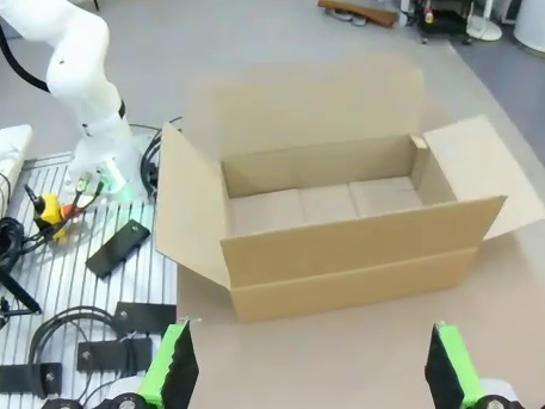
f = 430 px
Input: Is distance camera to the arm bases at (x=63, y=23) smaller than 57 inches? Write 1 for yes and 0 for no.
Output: 1
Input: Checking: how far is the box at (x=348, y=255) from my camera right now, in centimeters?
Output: 51.0
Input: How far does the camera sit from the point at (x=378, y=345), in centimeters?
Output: 58.5
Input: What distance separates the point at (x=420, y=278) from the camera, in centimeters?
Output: 58.4
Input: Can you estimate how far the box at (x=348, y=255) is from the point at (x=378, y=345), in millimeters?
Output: 169
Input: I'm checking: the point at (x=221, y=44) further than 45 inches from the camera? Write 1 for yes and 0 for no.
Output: 1
